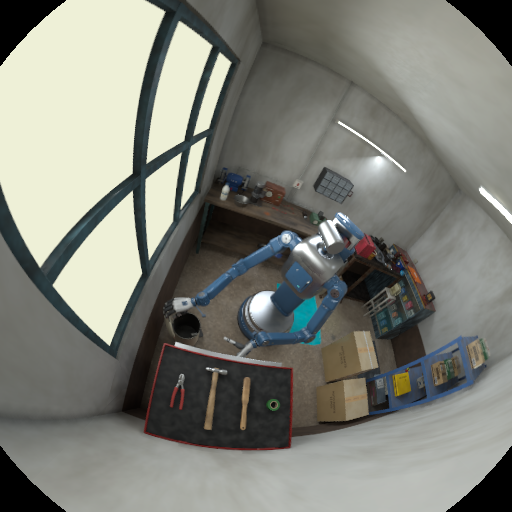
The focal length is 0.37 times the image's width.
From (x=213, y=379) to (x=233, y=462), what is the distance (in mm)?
403

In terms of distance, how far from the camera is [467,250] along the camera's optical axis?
1561mm

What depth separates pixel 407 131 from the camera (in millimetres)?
1468

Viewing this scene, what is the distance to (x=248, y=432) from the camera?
615mm

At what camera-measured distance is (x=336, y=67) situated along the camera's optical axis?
107.4 cm

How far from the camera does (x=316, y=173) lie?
2.105 m

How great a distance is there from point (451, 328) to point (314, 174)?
2919mm

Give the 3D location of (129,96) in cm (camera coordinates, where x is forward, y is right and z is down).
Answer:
(33.0, -36.7, -46.2)

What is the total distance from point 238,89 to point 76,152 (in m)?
1.725

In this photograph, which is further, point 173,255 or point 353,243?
point 173,255

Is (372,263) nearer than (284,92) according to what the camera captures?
No

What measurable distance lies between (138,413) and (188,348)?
0.752 m

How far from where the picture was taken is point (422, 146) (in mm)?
1532

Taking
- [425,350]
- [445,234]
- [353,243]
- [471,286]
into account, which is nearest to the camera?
[353,243]

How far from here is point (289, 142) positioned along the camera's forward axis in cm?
187.0

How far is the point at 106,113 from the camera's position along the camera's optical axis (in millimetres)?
288

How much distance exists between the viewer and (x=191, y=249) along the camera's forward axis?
2.450 meters

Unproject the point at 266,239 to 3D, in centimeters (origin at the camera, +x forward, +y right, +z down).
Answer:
(278.0, 15.3, -24.0)

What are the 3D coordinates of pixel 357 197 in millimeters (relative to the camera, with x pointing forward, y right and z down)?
(2257, 1367, -788)

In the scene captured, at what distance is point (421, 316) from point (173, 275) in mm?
3320

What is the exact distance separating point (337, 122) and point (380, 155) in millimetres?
724

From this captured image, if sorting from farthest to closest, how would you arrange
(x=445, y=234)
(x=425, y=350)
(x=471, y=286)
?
1. (x=445, y=234)
2. (x=425, y=350)
3. (x=471, y=286)

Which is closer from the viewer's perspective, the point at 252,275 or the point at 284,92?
the point at 284,92
